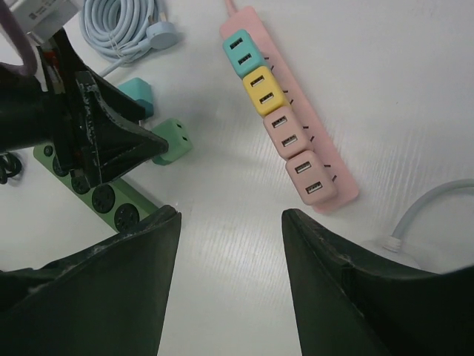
Question: The dark green power strip at (115,202) would end up on which side, left or right, if the picture were turned through 180°? Return JSON.
Answer: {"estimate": "right"}

Question: Which way, leftward or rightward in the camera's view, must the dark green power strip at (115,202) be slid to knock into the yellow plug? Return JSON.
Answer: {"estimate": "rightward"}

Question: If paint floods the photo upward from the bottom, does the yellow plug stay clear of it longer than the dark green power strip at (115,202)? Return JSON.
Answer: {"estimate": "yes"}

